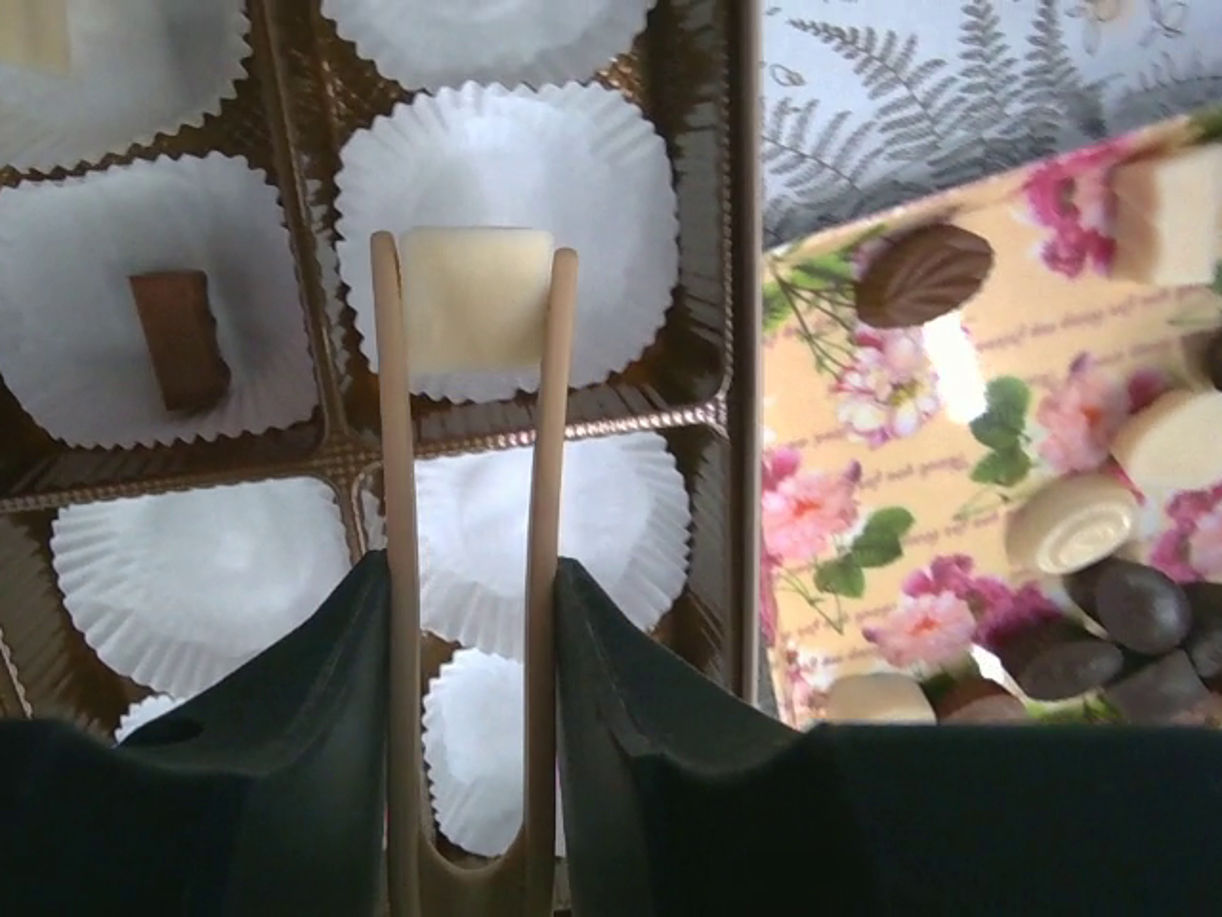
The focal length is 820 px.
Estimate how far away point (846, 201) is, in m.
0.233
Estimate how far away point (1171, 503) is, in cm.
26.7
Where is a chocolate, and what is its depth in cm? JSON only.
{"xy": [928, 272], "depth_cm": 22.3}
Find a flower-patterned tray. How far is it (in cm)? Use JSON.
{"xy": [934, 419], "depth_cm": 25.2}
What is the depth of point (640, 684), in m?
0.087
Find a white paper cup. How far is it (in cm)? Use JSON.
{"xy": [489, 153], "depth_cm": 20.3}
